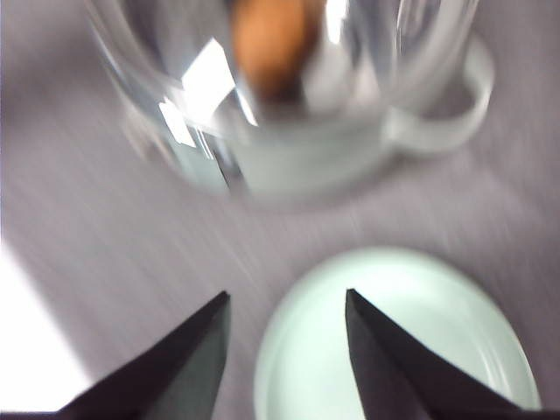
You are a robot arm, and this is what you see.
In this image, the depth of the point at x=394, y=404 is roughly 0.084 meters.
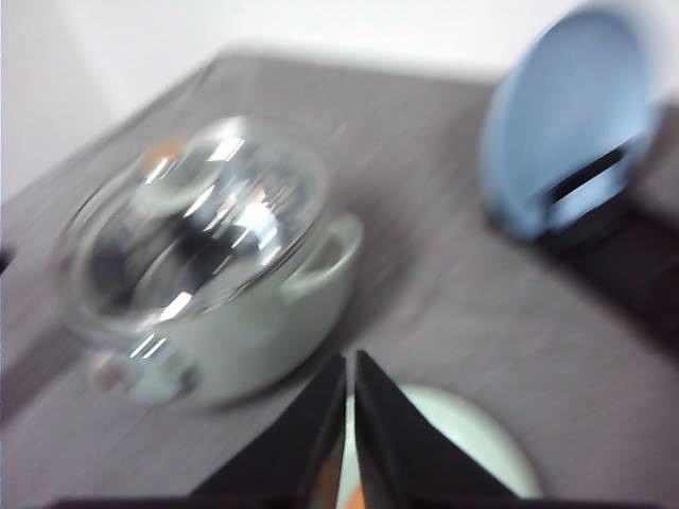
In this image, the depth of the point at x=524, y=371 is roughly 0.405 meters.
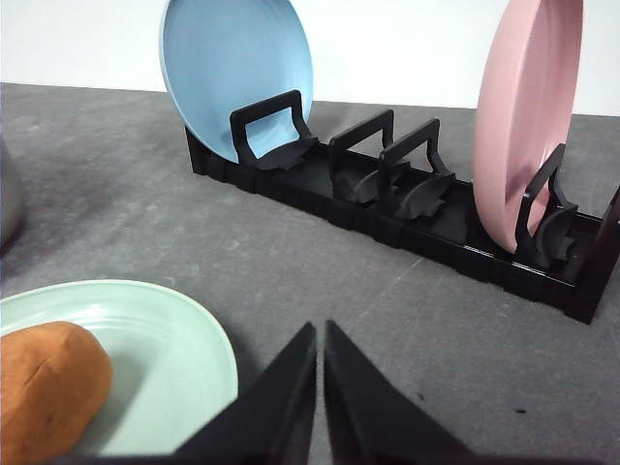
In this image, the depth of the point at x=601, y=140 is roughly 0.565 meters.
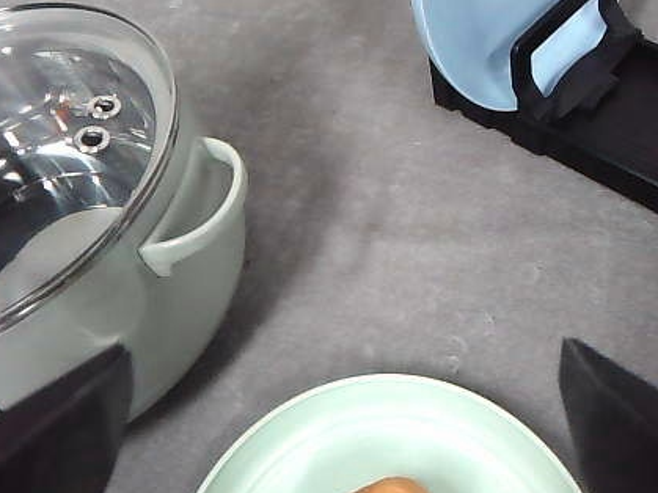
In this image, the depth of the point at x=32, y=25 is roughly 0.426 meters.
